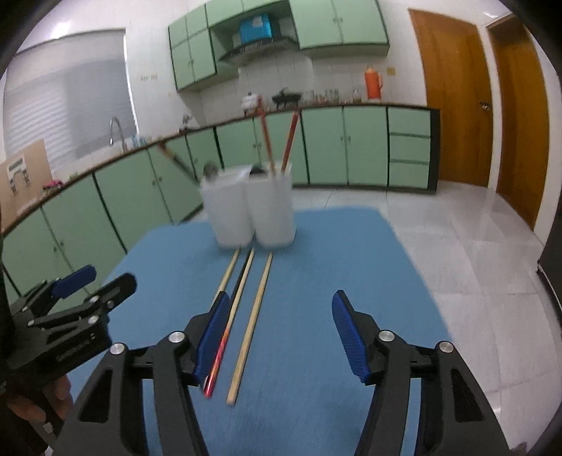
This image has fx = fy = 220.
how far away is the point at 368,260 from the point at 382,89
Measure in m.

I get 2.256 m.

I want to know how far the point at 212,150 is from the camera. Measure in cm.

Somewhere near 204.5 cm.

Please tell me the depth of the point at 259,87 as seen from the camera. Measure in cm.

It's roughly 207.7 cm from the lens.

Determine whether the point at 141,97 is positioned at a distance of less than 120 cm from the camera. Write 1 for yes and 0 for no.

0

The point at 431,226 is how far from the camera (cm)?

Roughly 119.6 cm from the viewpoint.

